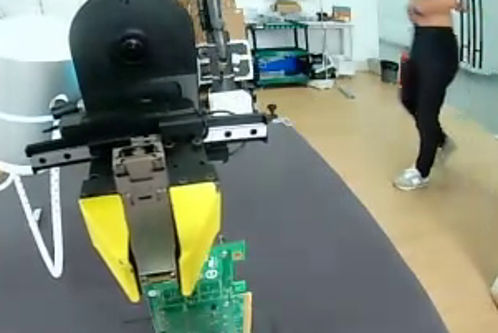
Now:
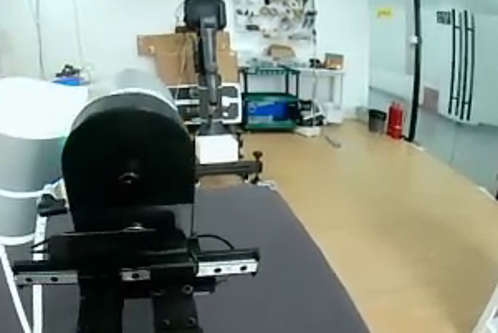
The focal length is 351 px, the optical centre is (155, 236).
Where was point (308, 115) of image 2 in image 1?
[320, 68]
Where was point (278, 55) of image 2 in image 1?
[285, 10]
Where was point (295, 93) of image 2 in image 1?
[305, 47]
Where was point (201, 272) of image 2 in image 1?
[211, 136]
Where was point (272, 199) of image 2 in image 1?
[287, 134]
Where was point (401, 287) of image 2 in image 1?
[424, 233]
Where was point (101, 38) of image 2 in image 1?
hidden
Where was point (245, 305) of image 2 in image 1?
[269, 228]
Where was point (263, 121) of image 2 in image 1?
[276, 77]
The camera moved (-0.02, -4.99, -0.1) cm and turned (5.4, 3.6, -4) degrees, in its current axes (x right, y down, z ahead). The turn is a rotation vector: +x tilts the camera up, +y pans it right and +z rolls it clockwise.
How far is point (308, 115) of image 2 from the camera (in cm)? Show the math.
Same point in image 1: (320, 68)
Lens distortion: too large to triangulate
Depth ≈ 357.8 cm
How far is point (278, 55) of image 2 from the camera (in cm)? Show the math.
Same point in image 1: (285, 10)
Lens distortion: too large to triangulate
Depth ≈ 364.9 cm
